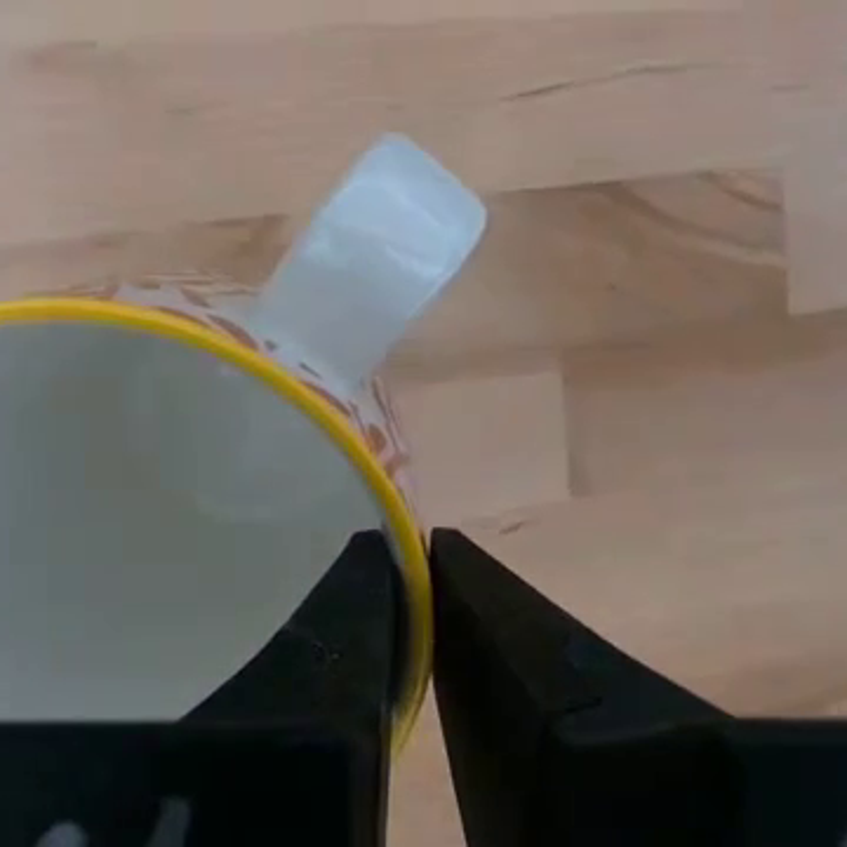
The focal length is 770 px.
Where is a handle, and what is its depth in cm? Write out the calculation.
Position in the image: (382, 248)
Edge pixels: (301, 346), (445, 169)
Size in the image = √((445 - 301)² + (346 - 169)²) = 228 px
Actual size ≈ 2.9 cm
Depth = focal length · actual size / size in the image = 770 · 2.9 / 228 = 9.8 cm
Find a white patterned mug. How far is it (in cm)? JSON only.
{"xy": [90, 474], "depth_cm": 12.3}
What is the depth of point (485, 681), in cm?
7.7
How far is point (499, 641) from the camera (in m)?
0.07
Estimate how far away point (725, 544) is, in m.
0.25
